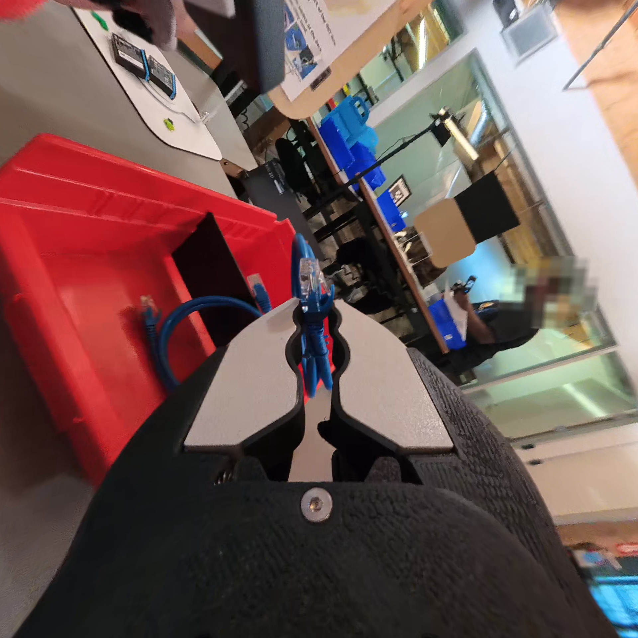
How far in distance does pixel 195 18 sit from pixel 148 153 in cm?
31.5

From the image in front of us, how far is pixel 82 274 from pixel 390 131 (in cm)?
419.6

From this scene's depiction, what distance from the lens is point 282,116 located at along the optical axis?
253.7cm

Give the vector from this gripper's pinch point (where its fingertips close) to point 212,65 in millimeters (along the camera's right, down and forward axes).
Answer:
(-251, -591, 488)

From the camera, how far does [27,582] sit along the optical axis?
0.141 metres

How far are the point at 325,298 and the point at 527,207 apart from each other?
4.310 m

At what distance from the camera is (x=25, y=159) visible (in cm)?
14.5

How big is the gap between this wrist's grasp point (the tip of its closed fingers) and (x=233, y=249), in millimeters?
272

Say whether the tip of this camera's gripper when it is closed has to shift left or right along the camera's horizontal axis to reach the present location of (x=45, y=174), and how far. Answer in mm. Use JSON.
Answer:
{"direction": "left", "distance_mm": 160}

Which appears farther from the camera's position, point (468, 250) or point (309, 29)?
point (468, 250)

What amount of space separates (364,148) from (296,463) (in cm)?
215.3

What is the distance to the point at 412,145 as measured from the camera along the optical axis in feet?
11.168

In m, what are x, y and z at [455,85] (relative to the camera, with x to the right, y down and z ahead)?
(1.657, -2.825, 3.244)

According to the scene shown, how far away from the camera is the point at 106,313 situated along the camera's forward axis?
0.226 metres

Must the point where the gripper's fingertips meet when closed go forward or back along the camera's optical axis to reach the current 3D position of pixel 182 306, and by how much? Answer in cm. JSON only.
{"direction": "forward", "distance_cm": 10.5}

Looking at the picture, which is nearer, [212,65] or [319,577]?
[319,577]

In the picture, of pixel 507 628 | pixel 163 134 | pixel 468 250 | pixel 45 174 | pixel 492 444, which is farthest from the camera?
pixel 468 250

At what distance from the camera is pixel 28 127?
0.783ft

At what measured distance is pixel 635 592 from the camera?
3527mm

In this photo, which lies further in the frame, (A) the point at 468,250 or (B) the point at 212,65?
(A) the point at 468,250

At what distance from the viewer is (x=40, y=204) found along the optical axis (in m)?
0.172

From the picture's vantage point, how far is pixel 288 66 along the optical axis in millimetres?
409

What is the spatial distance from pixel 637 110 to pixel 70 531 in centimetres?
456.6

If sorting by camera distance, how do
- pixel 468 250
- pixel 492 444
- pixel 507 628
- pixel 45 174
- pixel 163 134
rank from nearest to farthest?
pixel 507 628 < pixel 492 444 < pixel 45 174 < pixel 163 134 < pixel 468 250

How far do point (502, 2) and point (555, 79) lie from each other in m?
0.948

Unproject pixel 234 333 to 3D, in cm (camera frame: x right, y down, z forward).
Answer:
(-8.8, 1.5, 27.9)

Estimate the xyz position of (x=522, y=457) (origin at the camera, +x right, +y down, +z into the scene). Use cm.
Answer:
(278.8, 189.2, 366.0)
